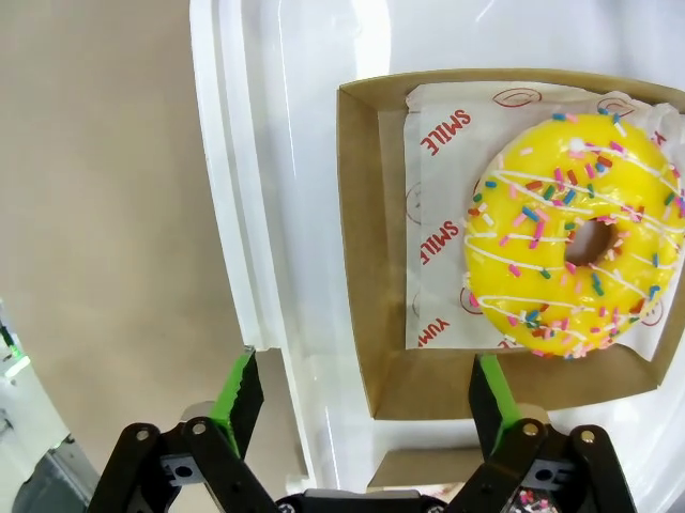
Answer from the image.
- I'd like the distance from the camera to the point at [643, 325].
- 14.1 centimeters
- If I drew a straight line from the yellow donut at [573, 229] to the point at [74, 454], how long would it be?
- 325.3 centimeters
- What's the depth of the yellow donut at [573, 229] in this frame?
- 11.0 centimeters
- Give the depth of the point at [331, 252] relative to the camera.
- 15.9 centimeters
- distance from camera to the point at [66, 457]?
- 222.5 centimeters
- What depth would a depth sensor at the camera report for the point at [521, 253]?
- 11.5 centimeters
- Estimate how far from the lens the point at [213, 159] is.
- 12.7 centimeters
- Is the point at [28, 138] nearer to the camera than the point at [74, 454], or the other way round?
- the point at [28, 138]
